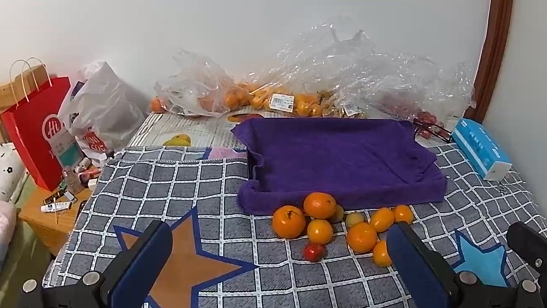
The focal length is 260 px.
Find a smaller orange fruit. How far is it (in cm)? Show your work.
Position in the image: (320, 231)
Edges: (306, 230), (332, 232)
Size in the image = sqrt((332 - 306)^2 + (232 - 230)^2) = 26 px
Physical size: about 3.3 cm
Distance = focal length * physical size / size in the image = 260 * 3.3 / 26 = 33.0 cm
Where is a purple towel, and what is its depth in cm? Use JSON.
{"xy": [371, 163], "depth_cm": 45.4}
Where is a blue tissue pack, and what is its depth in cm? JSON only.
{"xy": [483, 152], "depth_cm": 42.3}
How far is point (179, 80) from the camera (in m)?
0.45
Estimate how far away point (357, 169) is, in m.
0.44
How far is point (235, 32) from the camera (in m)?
0.58
